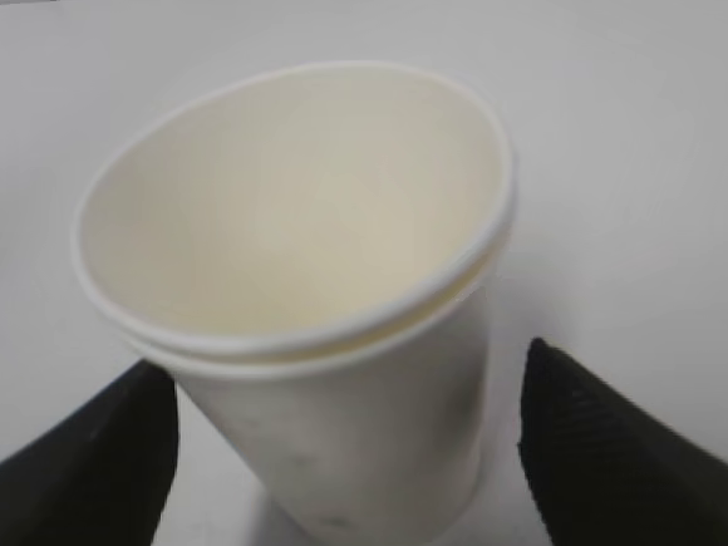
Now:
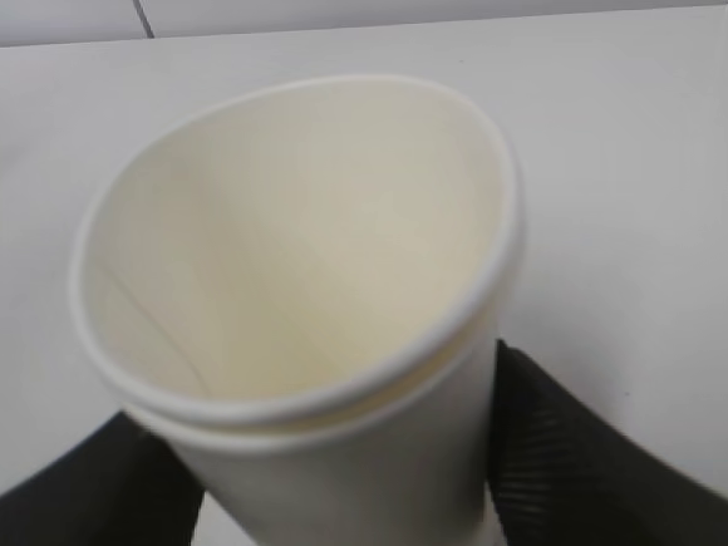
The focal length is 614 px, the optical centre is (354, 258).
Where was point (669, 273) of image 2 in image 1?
[529, 177]
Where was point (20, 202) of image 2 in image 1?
out of view
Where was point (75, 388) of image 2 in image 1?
[41, 305]
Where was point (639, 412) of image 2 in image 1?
[505, 273]
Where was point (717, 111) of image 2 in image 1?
[569, 54]
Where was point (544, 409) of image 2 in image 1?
on the gripper
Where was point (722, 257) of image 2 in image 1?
[567, 163]
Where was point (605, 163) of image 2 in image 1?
[483, 99]
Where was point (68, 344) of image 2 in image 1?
[26, 272]
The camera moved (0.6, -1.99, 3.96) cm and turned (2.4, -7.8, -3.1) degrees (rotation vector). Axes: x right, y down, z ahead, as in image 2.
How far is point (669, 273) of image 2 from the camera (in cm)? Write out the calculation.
In image 1: (529, 177)
Lens distortion: small
Corrected for the turn = (529, 177) rotated by (-2.4, 7.8, 3.1) degrees = (626, 212)
Disparity in y = 212 - 273 = -61 px
Pixels from centre = 212 - 258 = -46 px
Depth = (focal length · move down - pixels from centre · move ahead) / disparity = (614 · (-1.99) - (-46) · 3.96) / (-61) = (-1221.86 - (-182.16)) / (-61) = -1039.7 / (-61) = 17.0 cm
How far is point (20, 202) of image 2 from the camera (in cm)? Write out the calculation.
In image 1: out of view, so can't triangulate
Depth ≈ 31.5 cm
